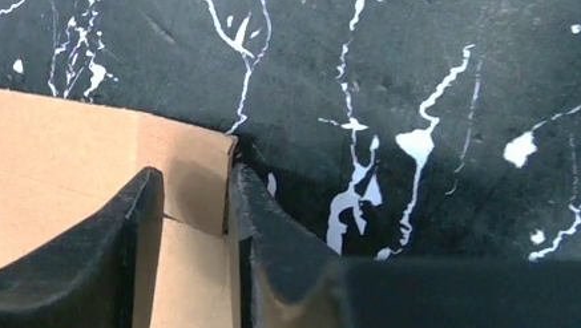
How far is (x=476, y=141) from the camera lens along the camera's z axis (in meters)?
0.128

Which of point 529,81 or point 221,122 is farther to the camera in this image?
point 221,122

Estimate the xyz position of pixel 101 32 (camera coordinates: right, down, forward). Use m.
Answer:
(-0.057, -0.040, 0.167)

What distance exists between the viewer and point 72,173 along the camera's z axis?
0.600 ft

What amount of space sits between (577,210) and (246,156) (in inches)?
2.98

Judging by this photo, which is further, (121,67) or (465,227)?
(121,67)

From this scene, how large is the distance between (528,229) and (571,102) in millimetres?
27

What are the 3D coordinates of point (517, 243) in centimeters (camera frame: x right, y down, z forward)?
(4.7, 1.6, 12.8)

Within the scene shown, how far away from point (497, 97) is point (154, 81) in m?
0.090

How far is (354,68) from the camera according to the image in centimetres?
13.7

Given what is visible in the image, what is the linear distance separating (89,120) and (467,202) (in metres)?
0.112

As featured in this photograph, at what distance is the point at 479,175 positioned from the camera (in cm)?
12.9

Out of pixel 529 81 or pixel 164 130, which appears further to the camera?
pixel 164 130

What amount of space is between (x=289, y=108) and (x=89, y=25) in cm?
7.1

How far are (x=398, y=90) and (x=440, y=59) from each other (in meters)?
0.012

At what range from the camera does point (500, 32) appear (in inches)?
4.82

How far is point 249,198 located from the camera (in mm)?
115

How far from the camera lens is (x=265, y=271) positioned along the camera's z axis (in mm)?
80

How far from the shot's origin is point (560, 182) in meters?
0.123

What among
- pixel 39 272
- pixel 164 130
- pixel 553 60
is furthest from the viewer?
pixel 164 130

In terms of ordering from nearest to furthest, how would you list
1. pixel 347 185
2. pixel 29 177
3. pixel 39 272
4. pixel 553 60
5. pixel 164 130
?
pixel 39 272
pixel 553 60
pixel 347 185
pixel 164 130
pixel 29 177

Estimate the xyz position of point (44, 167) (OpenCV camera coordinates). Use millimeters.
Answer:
(-83, 2, 187)

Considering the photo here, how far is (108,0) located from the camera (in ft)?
0.540
